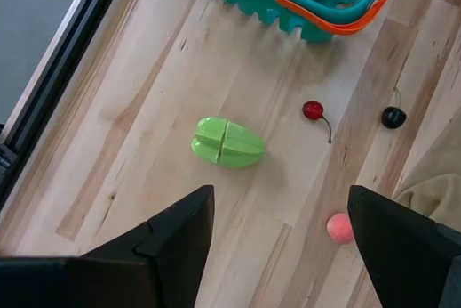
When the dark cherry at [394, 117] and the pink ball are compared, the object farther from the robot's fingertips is the dark cherry.
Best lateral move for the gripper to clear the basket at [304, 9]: left.
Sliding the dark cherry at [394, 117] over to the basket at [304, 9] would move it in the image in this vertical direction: up.
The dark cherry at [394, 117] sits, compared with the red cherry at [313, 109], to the right in the photo.
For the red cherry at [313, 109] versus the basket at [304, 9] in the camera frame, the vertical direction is down.
